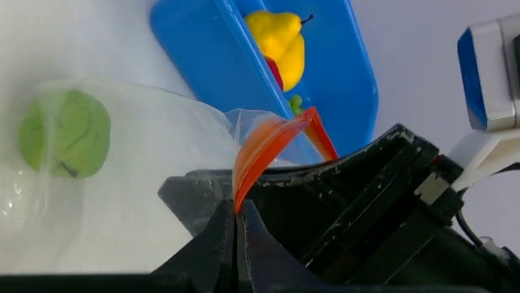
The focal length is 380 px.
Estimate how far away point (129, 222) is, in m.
0.375
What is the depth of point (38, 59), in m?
0.314
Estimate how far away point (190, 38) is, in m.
0.394
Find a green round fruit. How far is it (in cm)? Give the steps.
Pixel: (63, 140)
Edges: (60, 175), (69, 89)
Size in pixels = sqrt((69 - 60)^2 + (175 - 89)^2) = 86 px
True size ≈ 7.4 cm
Depth = focal length * true size / size in pixels = 380 * 7.4 / 86 = 32.7 cm
